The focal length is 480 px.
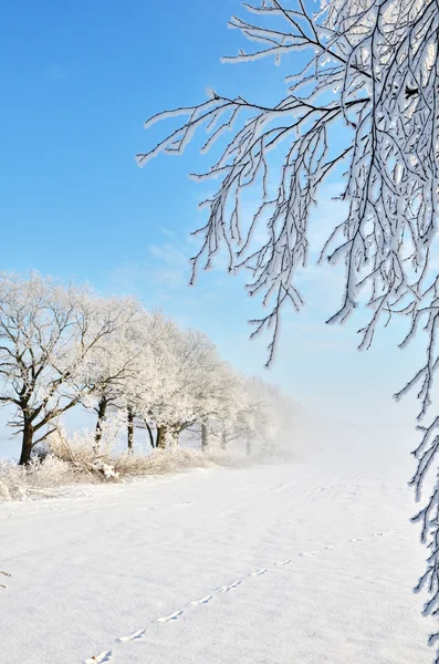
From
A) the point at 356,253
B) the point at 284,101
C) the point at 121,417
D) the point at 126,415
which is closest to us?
the point at 356,253

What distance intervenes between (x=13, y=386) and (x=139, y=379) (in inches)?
205

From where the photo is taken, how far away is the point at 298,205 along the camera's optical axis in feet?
6.23

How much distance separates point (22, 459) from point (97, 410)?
7.08m

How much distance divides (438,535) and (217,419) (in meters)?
30.3

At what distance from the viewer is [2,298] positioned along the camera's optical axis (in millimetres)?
15609

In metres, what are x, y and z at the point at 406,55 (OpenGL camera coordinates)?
(0.59, 0.87, -1.52)

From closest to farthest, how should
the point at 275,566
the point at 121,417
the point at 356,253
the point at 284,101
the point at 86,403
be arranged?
1. the point at 356,253
2. the point at 284,101
3. the point at 275,566
4. the point at 86,403
5. the point at 121,417

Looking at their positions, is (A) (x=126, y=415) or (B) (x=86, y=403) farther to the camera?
(A) (x=126, y=415)

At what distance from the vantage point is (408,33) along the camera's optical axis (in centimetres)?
145

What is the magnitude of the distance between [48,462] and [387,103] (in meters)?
13.4

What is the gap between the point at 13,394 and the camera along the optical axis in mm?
15062

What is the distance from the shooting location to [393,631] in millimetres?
2887

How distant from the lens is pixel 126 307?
22.6 m

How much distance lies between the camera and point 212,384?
2820cm

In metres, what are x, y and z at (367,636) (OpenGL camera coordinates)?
(0.86, -1.76, -2.79)

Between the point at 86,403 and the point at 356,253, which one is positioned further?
the point at 86,403

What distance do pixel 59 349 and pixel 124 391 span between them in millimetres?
4020

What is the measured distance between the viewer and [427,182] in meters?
1.51

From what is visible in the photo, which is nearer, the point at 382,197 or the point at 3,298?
the point at 382,197

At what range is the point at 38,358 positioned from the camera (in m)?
15.1

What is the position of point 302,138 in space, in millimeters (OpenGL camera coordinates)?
(355, 827, -2066)

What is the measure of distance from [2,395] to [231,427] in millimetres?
22317
